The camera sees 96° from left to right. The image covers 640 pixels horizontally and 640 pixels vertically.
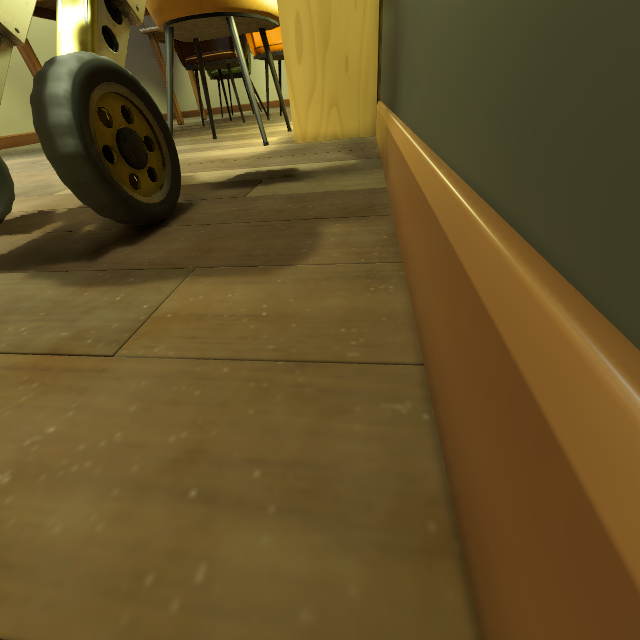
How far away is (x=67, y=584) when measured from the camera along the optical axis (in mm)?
115

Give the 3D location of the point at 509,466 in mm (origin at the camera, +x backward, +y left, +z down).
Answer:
(-76, -50, 39)

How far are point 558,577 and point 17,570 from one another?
19.3cm

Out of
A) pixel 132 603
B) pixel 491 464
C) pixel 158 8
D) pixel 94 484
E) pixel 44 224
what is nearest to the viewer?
pixel 491 464

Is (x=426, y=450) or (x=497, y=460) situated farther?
(x=426, y=450)

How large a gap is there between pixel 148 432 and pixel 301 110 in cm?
116.8

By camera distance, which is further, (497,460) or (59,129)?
(59,129)

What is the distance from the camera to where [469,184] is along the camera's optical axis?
0.145 metres

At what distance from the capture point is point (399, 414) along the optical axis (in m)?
0.160

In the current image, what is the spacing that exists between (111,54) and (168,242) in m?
0.324

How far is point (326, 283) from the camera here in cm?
27.5

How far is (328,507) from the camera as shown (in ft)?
0.418

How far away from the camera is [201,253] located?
360 millimetres

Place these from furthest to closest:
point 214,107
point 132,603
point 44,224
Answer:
1. point 214,107
2. point 44,224
3. point 132,603

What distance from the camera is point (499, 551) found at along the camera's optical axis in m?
0.081

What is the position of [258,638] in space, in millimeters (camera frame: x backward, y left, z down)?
(-98, 21, 110)

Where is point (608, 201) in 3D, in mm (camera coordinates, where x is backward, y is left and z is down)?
(-62, -63, -26)

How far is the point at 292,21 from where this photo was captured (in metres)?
0.873

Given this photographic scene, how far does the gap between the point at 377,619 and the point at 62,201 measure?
3.052ft

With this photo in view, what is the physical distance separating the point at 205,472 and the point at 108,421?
0.079 meters

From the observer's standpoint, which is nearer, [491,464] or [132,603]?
[491,464]

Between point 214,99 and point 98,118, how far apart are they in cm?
595.8

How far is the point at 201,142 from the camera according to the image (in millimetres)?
1445
